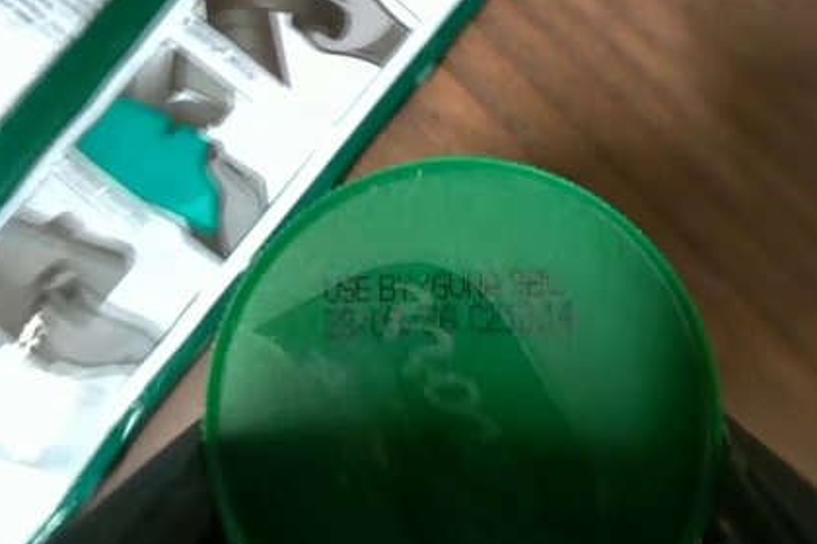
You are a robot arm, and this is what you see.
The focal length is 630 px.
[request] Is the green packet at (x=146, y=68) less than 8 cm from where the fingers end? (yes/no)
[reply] no
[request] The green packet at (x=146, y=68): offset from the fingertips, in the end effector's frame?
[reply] left: 8.3 cm, then up: 4.1 cm, then forward: 10.2 cm
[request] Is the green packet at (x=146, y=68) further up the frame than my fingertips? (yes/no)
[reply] yes
